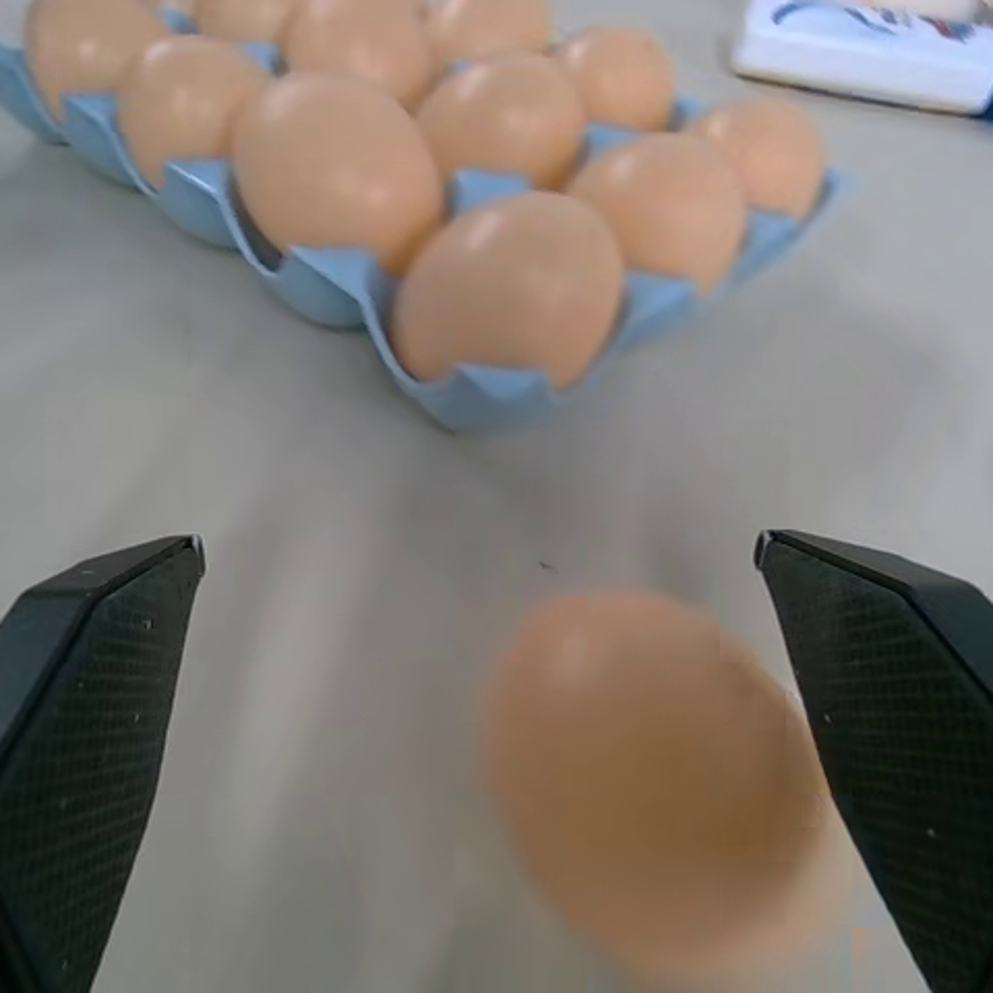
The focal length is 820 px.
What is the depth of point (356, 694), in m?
0.137
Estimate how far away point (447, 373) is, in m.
0.163
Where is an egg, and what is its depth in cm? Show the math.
Position in the image: (518, 288)
Edge pixels: (403, 281), (621, 294)
Apparent span = sqrt((621 - 403)**2 + (294 - 281)**2) = 218 px
Actual span ~ 4.5 cm
Depth = focal length * actual span / apparent span = 820 * 4.5 / 218 = 16.9 cm
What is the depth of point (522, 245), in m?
0.159
